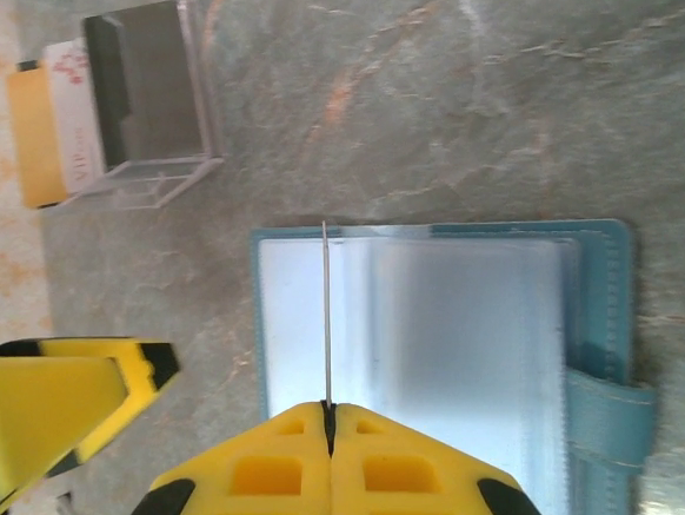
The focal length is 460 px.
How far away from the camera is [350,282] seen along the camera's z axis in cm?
17.5

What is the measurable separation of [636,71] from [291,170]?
13.5 cm

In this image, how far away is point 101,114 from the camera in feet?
0.801

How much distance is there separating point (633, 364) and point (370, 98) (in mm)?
121

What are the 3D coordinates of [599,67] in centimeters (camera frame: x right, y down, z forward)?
(6.6, -4.8, 11.7)

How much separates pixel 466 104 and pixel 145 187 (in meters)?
0.198

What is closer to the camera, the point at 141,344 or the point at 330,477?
the point at 330,477

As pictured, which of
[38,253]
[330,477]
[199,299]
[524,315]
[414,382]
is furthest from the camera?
[38,253]

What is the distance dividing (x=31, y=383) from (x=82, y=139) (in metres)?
0.184

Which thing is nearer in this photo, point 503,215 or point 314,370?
point 503,215

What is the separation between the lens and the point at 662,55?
108 mm

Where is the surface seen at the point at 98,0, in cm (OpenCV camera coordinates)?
(-19.6, -20.6, 36.1)

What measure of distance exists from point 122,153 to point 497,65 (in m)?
0.184

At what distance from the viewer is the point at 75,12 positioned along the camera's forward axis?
40.5 centimetres

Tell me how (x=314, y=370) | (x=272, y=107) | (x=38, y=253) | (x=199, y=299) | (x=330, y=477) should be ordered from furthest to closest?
(x=38, y=253), (x=199, y=299), (x=272, y=107), (x=314, y=370), (x=330, y=477)

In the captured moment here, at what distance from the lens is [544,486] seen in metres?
0.128

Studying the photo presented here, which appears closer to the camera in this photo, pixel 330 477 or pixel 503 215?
pixel 330 477

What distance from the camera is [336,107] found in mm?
185

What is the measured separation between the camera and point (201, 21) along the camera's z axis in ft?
0.822

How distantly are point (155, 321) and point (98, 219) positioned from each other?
13.5 cm

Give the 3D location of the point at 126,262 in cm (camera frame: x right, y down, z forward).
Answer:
(-17.3, 0.4, 36.5)

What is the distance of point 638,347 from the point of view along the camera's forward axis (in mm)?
117

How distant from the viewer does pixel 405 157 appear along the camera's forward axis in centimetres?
16.3
